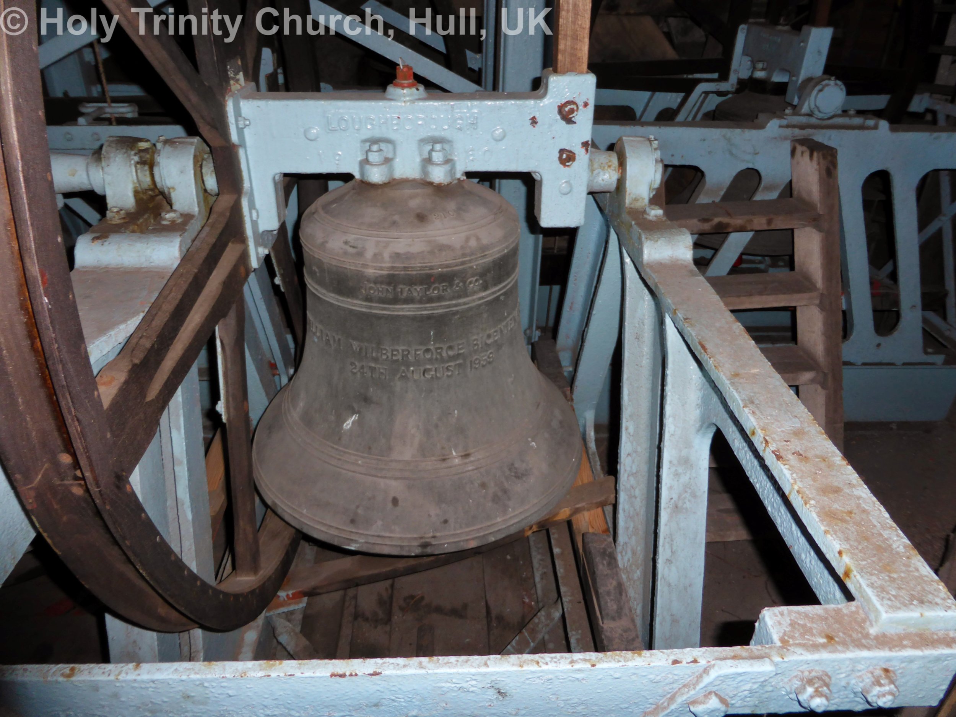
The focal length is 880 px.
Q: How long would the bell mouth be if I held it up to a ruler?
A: 0.60 metres
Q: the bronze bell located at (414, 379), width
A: 0.71 metres
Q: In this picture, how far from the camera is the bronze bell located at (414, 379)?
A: 1.66 metres
